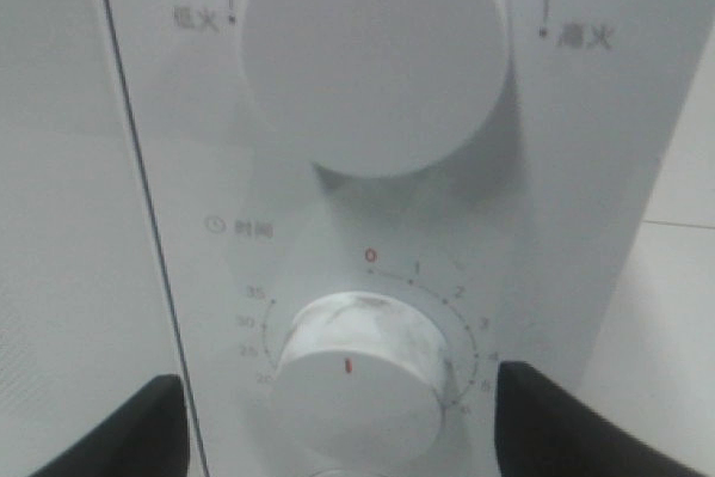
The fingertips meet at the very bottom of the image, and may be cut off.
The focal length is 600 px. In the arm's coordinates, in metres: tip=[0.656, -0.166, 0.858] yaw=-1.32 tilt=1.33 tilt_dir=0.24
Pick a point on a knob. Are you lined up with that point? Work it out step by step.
Knob: at (363, 370)
Going straight down, the gripper lands at: (359, 455)
Gap right in the image: about -0.001 m
Gap up in the image: about 0.007 m
Image right, in the arm's axes = (cos(yaw), sin(yaw)) = (cos(-1.32), sin(-1.32)) = (0.248, -0.969)
Image up, in the arm's axes = (-sin(yaw), cos(yaw)) = (0.969, 0.248)
Move = gap right * image right + gap up * image up = -0.001 * (0.248, -0.969) + 0.007 * (0.969, 0.248) = (0.007, 0.003) m
Goal = tip + move = (0.656, -0.166) + (0.007, 0.003) = (0.663, -0.163) m
Length of the move = sqrt(0.007^2 + 0.003^2) = 0.008 m
Lined up (within 0.02 m)? 0.008 < 0.02, so yes
